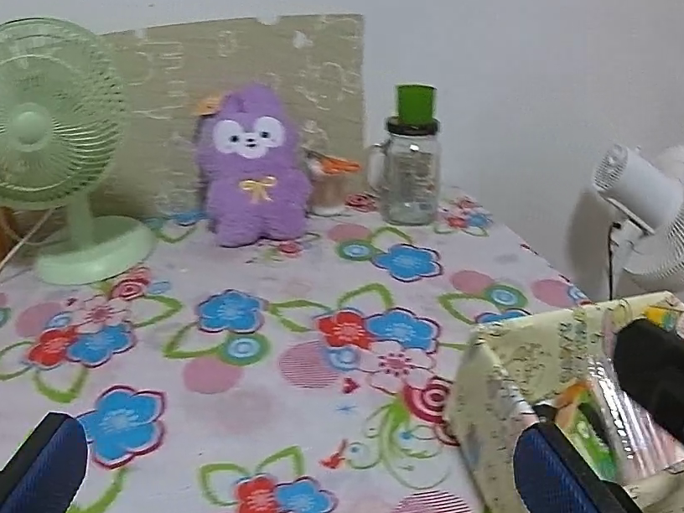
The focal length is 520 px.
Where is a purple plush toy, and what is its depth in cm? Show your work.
Position in the image: (247, 155)
Edge pixels: (204, 175), (299, 155)
Span in the image = sqrt((299 - 204)^2 + (175 - 155)^2) = 97 px
Actual span: about 12.8 cm
Depth = focal length * actual span / span in the image = 520 * 12.8 / 97 = 68.6 cm
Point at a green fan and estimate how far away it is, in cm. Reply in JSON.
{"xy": [33, 110], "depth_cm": 45.0}
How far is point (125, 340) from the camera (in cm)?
49.1
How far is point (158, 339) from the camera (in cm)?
49.1
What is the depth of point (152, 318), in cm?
52.5
